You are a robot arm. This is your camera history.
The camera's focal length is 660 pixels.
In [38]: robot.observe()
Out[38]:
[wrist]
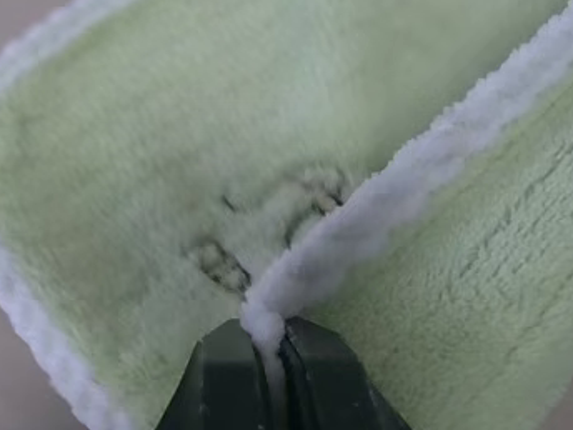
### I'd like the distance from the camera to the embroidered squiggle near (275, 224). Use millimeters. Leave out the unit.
119

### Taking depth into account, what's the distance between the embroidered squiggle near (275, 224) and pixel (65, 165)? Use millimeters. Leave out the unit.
40

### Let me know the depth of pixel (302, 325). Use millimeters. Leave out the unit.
84

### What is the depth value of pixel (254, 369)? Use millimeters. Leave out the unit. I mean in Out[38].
74

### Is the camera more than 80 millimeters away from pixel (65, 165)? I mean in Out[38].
yes

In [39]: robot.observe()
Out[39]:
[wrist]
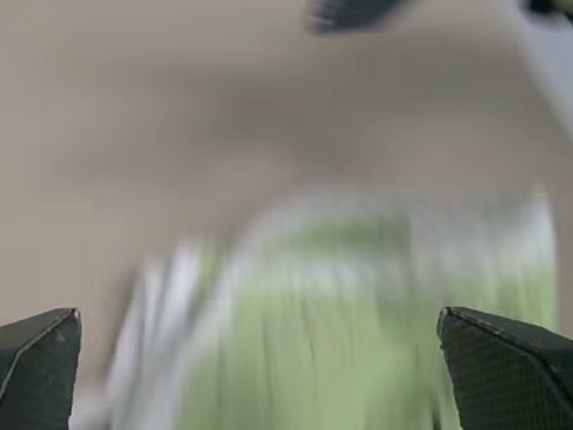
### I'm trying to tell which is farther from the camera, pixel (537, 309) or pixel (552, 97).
pixel (552, 97)

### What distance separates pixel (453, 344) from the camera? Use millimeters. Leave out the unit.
104

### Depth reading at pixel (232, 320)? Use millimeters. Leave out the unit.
245

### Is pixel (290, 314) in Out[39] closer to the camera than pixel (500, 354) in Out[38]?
no

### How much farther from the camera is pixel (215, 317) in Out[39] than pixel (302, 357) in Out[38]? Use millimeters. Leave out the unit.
167

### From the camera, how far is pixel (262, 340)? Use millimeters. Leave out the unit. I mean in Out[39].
240

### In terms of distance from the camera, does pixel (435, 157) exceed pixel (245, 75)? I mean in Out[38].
no

